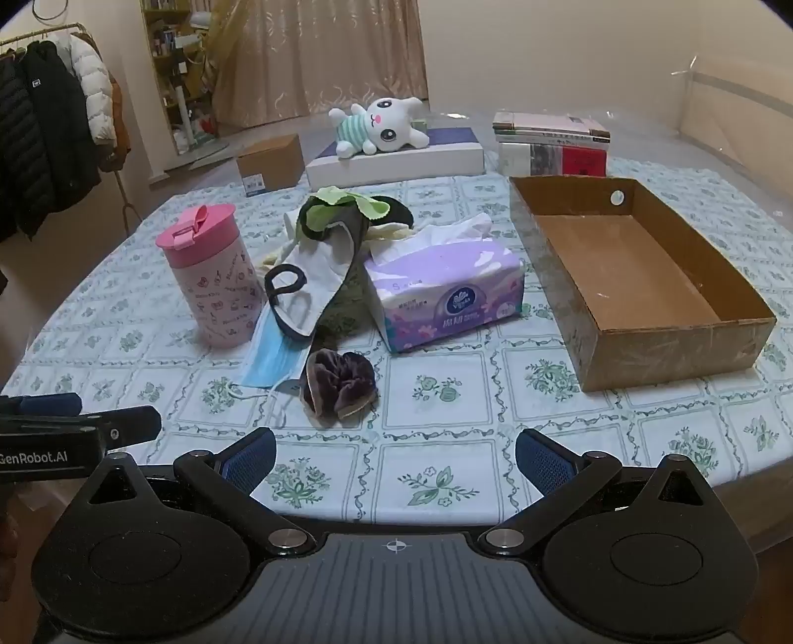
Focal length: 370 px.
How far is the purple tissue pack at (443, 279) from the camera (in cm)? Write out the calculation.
True span ≈ 8.0 cm
Edge pixels: (438, 244), (453, 334)
Apparent span = sqrt((453 - 438)^2 + (334 - 244)^2) = 91 px
Distance = focal length * true span / apparent span = 370 * 8.0 / 91 = 32.5 cm
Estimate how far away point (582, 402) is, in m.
0.26
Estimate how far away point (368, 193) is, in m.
0.65
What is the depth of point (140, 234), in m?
0.72
